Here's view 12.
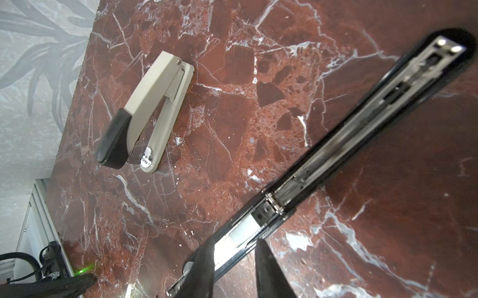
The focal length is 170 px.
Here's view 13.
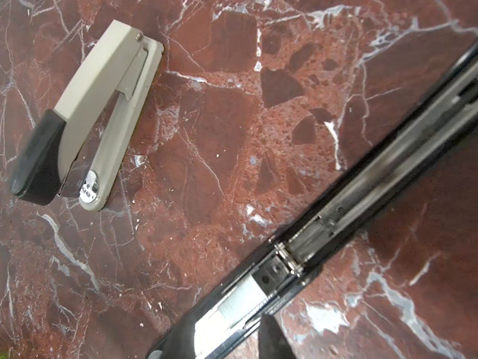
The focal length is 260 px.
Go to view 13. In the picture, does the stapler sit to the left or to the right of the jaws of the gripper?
left
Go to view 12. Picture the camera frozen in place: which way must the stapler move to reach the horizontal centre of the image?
right
